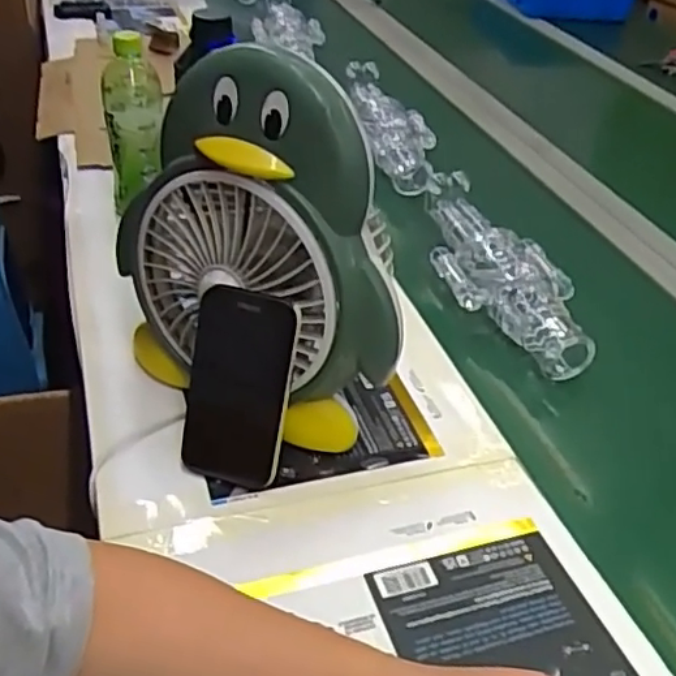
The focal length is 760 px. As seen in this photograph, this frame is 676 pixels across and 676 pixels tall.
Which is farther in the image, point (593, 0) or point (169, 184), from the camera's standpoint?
point (593, 0)

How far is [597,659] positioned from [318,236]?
0.34 meters

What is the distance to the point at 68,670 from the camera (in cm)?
41.4

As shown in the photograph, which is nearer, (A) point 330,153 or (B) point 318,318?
(A) point 330,153

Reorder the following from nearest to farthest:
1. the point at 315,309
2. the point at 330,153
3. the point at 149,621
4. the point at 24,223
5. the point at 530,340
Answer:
the point at 149,621
the point at 330,153
the point at 315,309
the point at 530,340
the point at 24,223

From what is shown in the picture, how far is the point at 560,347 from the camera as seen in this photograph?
0.71 meters

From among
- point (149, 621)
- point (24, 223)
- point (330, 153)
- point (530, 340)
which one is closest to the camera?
point (149, 621)

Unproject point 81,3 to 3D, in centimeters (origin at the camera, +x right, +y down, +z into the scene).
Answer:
(-51.6, -67.3, 150.7)

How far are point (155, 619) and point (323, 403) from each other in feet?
0.76

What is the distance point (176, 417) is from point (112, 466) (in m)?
0.07

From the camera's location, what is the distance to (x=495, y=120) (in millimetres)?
1255

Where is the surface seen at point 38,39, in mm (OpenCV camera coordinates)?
(-572, -569, 1429)

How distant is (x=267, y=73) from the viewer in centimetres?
50.8

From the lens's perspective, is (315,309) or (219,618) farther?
(315,309)

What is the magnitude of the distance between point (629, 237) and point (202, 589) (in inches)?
30.12

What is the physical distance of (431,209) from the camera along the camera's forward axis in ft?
3.01

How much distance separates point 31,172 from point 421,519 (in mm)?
1294

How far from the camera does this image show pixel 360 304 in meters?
0.56

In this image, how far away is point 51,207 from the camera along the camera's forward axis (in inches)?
61.77

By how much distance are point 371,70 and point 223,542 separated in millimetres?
892

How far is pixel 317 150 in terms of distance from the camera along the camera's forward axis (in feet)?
1.65

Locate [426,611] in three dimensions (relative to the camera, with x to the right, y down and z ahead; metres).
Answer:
(0.060, 0.185, 0.513)

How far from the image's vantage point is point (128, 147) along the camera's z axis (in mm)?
843
